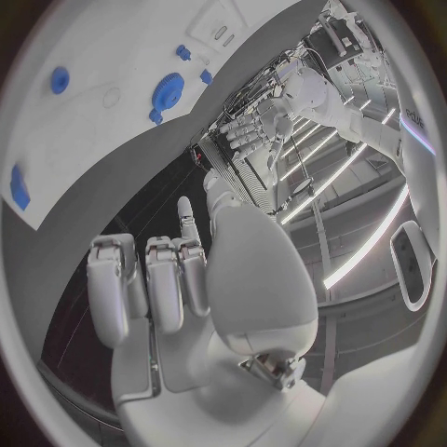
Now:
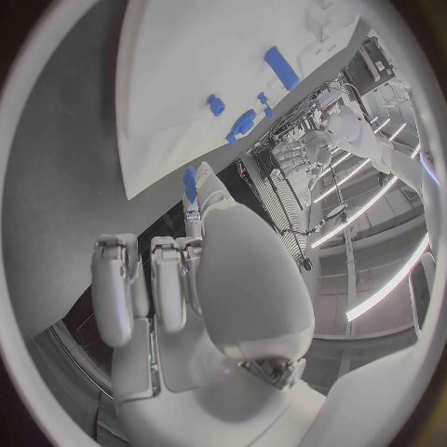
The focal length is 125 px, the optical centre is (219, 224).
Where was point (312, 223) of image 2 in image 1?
[279, 201]
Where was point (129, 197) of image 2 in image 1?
[37, 226]
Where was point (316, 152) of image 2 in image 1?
[273, 123]
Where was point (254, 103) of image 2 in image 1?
[174, 63]
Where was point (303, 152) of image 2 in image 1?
[258, 126]
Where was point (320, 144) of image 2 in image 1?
[279, 114]
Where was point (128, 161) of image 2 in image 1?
out of view
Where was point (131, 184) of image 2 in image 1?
out of view
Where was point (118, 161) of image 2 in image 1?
out of view
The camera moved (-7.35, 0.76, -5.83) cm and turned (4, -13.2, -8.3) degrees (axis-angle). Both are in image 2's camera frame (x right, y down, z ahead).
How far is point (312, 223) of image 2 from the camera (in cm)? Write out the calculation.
Match in image 1: (279, 201)
Lens distortion: too large to triangulate
Estimated depth ≈ 279.2 cm
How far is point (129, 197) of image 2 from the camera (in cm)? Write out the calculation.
Match in image 1: (37, 226)
Lens distortion: too large to triangulate
Estimated depth ≈ 16.1 cm
